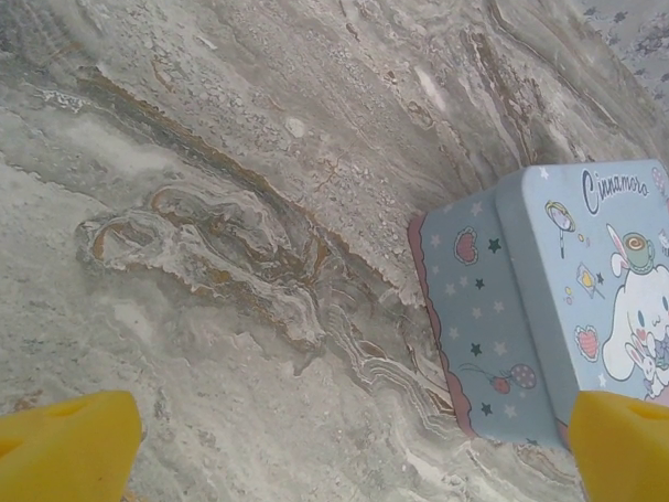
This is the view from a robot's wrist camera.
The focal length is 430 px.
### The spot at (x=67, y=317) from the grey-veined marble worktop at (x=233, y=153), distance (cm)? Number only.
9.1

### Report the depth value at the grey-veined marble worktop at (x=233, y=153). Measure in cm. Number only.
19.2

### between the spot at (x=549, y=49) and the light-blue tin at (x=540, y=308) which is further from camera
spot at (x=549, y=49)

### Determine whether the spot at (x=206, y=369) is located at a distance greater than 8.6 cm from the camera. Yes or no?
yes

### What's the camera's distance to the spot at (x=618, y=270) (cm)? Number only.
20.7

